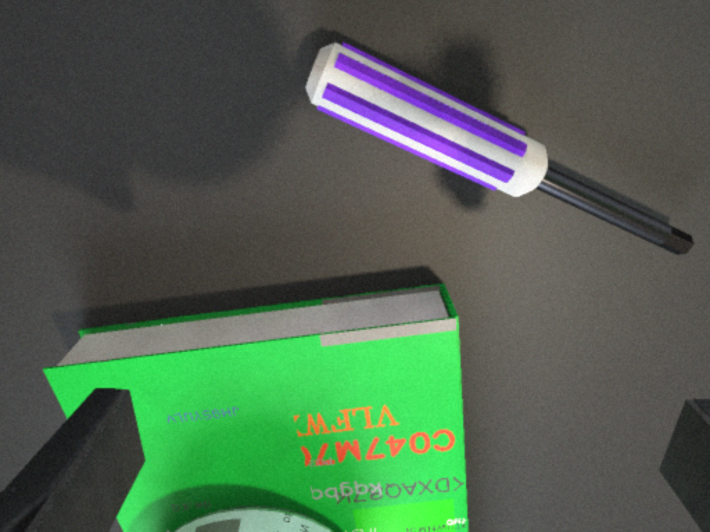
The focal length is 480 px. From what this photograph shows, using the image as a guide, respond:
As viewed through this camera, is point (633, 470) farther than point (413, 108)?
Yes

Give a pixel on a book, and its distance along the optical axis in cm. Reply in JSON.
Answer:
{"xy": [290, 410], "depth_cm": 16.5}

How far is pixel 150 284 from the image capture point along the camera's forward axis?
0.558 feet

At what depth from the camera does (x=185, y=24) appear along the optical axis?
0.446 ft

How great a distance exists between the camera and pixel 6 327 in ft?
0.577

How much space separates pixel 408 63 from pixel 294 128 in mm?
39

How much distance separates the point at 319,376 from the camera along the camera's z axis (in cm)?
15.9

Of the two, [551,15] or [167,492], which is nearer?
[551,15]

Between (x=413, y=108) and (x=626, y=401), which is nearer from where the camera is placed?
(x=413, y=108)

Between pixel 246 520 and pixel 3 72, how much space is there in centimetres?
16.4

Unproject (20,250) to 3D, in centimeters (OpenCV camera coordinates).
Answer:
(-11.3, -0.5, 16.3)

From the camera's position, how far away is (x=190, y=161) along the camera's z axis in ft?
0.499

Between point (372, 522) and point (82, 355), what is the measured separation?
0.409ft

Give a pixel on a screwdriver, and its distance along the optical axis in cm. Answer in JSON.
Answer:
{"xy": [461, 137], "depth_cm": 13.4}

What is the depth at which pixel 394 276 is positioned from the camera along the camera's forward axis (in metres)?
0.171

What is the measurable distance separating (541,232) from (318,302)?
81mm

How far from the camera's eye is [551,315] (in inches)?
7.05

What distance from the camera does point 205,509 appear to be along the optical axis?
0.604 ft

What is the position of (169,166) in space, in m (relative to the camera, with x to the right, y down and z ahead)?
(-0.059, -0.031, 0.153)
